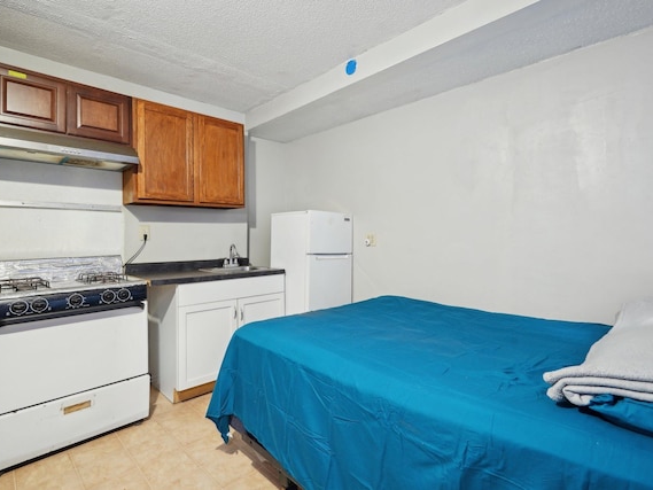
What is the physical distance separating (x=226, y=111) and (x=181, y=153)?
0.88 m

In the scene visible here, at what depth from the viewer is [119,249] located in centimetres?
287

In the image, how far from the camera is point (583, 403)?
0.90 metres

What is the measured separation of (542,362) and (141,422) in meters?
2.45

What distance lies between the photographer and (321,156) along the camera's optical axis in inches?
148

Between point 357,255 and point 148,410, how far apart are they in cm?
212

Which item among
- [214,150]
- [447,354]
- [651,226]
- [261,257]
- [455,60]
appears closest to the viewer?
[447,354]

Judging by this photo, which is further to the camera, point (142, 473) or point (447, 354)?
point (142, 473)

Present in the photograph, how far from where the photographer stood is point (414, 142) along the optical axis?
291 cm

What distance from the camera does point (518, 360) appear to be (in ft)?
4.52

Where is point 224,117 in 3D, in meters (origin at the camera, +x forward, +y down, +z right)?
(3.55, -1.31, -1.04)

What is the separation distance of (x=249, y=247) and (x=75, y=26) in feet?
7.57

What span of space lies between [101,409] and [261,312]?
1305 mm

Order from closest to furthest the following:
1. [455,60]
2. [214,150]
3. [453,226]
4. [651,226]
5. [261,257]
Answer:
[651,226] → [455,60] → [453,226] → [214,150] → [261,257]

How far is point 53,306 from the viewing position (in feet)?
6.44

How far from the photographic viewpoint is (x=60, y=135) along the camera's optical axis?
7.71ft

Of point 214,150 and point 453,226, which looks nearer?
point 453,226

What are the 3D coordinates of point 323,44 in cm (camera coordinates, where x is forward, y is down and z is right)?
(231, -134, -2)

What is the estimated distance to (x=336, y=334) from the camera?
1719mm

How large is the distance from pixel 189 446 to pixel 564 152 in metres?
2.91

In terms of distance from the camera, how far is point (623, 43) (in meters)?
1.90

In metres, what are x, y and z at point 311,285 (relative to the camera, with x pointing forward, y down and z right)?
(3.11, 0.36, -0.13)

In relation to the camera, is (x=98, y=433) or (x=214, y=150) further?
(x=214, y=150)
